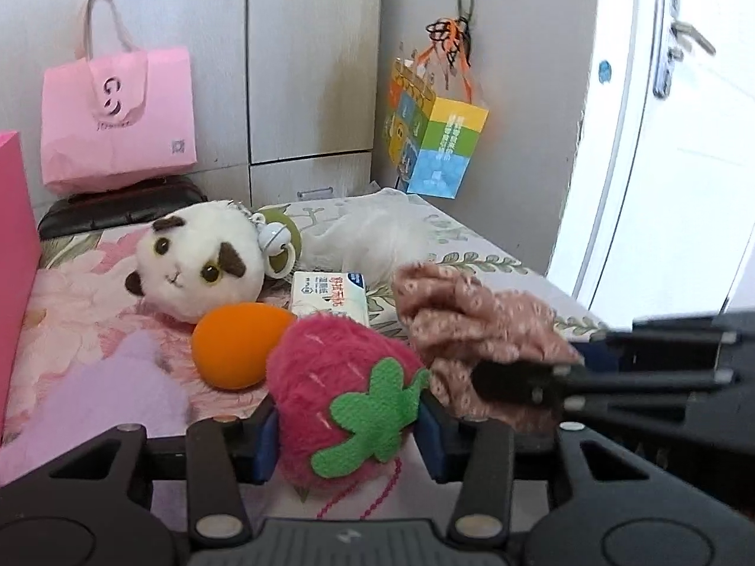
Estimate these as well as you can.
What gripper opening do I need for the plush strawberry, in millimetres? No need to be exact.
47 mm
